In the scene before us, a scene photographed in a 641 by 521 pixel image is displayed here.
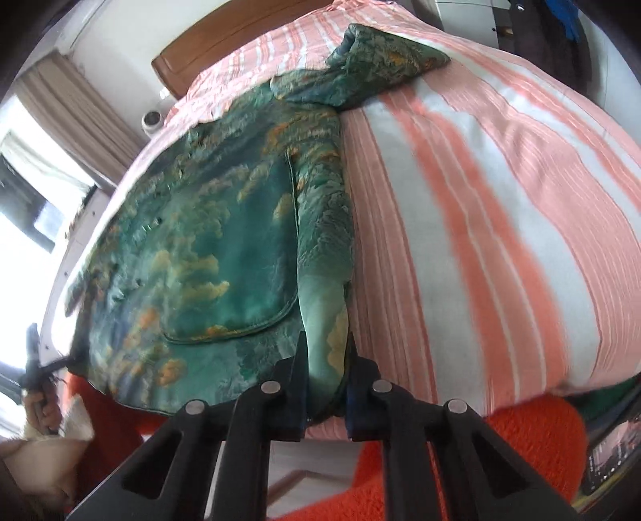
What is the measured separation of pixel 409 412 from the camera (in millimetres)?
63

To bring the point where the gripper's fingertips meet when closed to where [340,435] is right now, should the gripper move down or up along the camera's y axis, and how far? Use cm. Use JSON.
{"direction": "down", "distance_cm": 4.7}

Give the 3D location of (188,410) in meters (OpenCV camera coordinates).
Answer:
(-0.043, 0.043, 0.060)

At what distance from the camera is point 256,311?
0.138 meters

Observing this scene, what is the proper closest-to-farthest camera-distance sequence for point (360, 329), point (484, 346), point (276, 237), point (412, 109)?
point (484, 346)
point (360, 329)
point (276, 237)
point (412, 109)

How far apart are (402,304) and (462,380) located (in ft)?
0.171

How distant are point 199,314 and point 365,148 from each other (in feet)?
0.620

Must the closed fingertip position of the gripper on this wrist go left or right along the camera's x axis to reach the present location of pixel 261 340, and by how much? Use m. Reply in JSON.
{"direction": "left", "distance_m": 0.036}

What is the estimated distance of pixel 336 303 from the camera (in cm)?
10.4

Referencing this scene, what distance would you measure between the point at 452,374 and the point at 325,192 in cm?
12.7

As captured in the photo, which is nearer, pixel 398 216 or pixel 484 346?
pixel 484 346

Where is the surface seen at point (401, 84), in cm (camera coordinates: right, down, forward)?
(10.0, -24.8, 24.0)

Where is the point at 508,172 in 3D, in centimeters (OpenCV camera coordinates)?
(13.6, -7.6, 13.3)

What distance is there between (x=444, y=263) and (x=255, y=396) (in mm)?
116

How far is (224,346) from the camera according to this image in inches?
5.38

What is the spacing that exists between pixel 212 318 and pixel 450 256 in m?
0.151

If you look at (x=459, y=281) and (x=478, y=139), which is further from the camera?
(x=478, y=139)

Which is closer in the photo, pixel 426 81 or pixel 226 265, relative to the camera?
pixel 226 265

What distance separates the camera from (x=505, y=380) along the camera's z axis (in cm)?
8.9

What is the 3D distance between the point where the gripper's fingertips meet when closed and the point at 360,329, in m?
0.020

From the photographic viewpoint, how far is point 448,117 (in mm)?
182

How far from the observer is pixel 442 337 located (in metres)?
0.111

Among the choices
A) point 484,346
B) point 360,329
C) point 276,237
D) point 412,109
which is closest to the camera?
point 484,346

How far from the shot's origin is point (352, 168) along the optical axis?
0.187 m

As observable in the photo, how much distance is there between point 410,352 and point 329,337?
48mm

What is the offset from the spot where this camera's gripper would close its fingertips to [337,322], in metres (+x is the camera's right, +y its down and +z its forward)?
(0.004, -0.017, -0.030)

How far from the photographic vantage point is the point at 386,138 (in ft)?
0.630
